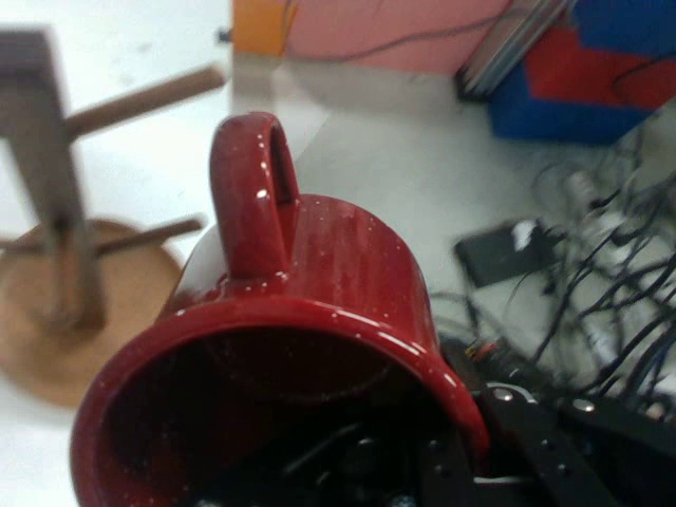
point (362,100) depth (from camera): 4.3 feet
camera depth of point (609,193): 4.6 feet
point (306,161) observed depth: 4.0 feet
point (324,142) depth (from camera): 4.1 feet
